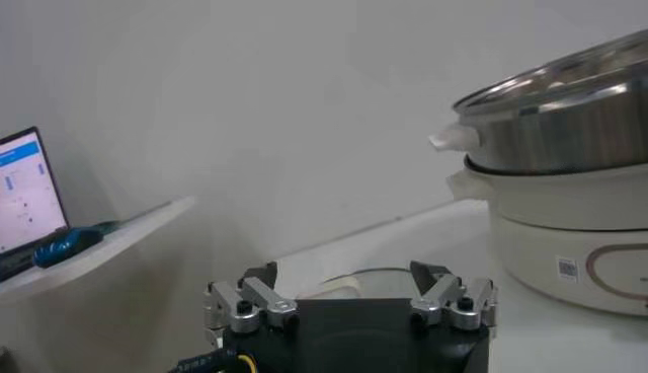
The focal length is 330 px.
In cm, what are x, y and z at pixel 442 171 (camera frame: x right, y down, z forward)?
(24.4, -3.7, 70.0)

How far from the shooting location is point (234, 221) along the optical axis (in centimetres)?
77.9

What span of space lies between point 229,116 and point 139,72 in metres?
0.22

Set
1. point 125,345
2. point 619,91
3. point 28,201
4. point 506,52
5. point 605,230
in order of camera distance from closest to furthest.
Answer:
point 619,91 → point 605,230 → point 506,52 → point 28,201 → point 125,345

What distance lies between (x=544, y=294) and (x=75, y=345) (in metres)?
1.16

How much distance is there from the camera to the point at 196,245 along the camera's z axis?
80.7cm

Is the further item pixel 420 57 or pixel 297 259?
pixel 297 259

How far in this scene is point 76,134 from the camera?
77.0 centimetres

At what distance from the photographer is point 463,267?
472mm

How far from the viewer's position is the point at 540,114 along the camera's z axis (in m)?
0.28

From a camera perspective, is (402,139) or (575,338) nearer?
(575,338)

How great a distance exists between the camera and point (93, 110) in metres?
0.75

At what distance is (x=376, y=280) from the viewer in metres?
0.52

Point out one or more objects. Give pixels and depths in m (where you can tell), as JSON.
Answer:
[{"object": "laptop screen", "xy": [20, 194], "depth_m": 0.711}, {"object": "cover", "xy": [354, 284]}]

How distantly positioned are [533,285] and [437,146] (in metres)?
0.18

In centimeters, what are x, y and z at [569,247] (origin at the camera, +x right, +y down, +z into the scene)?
(22.4, 5.4, 30.4)

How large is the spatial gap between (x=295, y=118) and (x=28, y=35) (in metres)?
0.62

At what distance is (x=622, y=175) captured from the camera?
0.833ft
